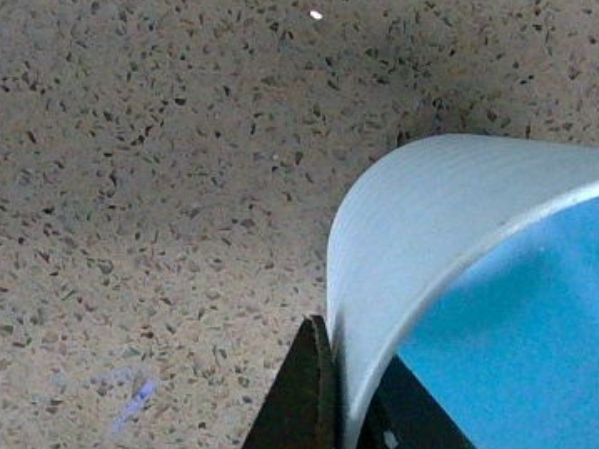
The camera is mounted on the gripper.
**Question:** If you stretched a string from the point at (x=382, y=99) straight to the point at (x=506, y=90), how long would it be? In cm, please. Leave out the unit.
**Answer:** 3

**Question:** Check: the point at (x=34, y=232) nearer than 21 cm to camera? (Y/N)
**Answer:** Y

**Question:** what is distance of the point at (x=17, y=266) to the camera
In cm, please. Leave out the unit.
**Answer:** 16

